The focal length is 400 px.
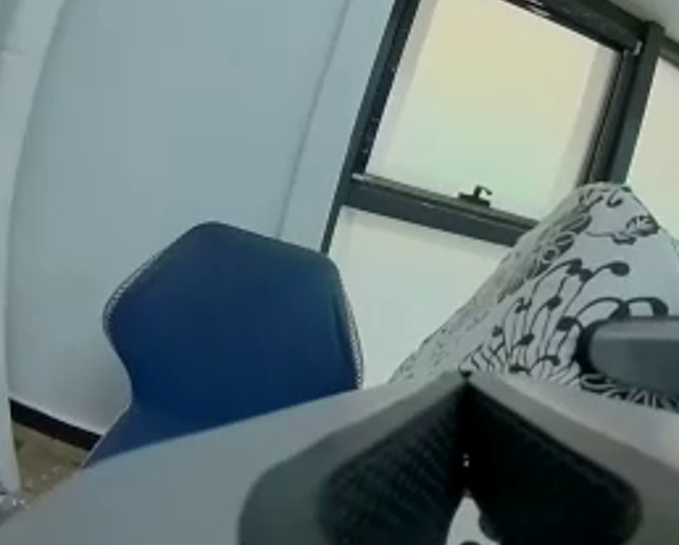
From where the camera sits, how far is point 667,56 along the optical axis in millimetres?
997

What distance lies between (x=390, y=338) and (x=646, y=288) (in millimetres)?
1251

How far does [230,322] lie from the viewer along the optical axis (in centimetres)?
74.5

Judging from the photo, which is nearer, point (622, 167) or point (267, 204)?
point (267, 204)

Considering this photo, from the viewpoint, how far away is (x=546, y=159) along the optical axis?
46.92 inches

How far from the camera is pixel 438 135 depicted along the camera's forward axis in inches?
46.11

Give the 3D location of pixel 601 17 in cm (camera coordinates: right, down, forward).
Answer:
(84.5, -83.9, 94.0)

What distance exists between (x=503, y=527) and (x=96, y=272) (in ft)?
3.523

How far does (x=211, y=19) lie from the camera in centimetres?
77.0

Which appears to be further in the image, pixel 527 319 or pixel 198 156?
pixel 198 156

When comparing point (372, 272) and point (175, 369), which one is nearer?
point (175, 369)

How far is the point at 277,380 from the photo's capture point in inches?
29.83

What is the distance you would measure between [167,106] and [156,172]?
146 millimetres

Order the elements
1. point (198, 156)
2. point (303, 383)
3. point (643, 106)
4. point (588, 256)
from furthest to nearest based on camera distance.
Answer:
point (643, 106) > point (198, 156) > point (303, 383) > point (588, 256)

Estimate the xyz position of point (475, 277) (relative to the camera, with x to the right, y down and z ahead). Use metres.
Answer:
(0.451, 0.029, 1.306)

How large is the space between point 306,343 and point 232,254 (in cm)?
20.6

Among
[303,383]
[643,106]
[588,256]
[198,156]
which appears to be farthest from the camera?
[643,106]

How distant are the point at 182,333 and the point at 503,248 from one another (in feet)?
3.270

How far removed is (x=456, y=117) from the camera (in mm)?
1149

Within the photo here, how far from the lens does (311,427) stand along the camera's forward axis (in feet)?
0.295

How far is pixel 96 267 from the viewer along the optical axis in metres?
0.959

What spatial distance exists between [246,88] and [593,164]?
1.142m

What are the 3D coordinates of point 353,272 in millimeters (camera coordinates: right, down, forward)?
(44, 1, 1289)
